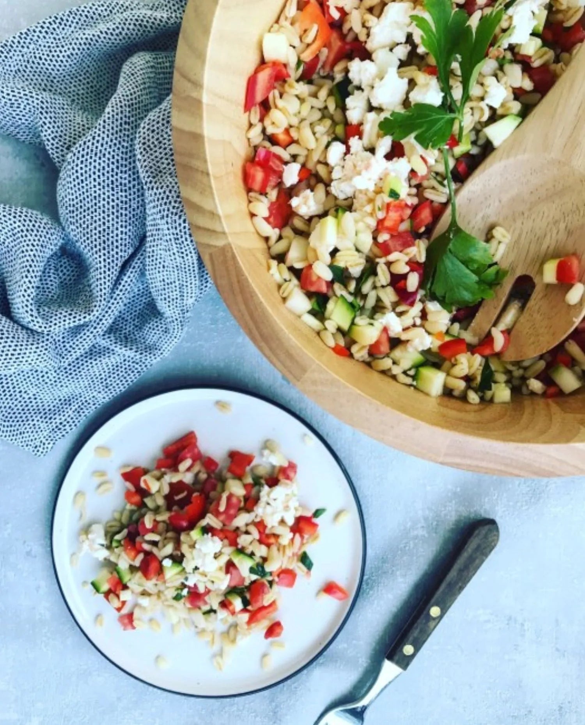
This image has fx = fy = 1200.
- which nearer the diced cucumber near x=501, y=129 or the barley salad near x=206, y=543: diced cucumber
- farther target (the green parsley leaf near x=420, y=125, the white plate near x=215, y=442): white plate
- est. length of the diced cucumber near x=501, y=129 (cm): 2.1
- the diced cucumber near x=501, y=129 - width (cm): 1.1
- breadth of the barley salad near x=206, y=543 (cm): 15.3
